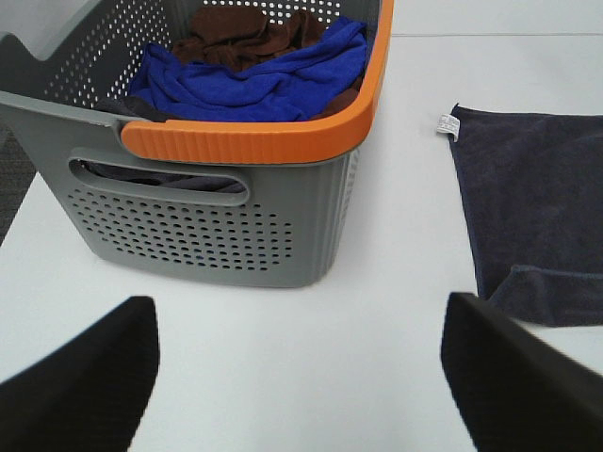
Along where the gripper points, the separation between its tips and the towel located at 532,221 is 12.5 in.
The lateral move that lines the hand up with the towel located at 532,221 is 9.2 in right.
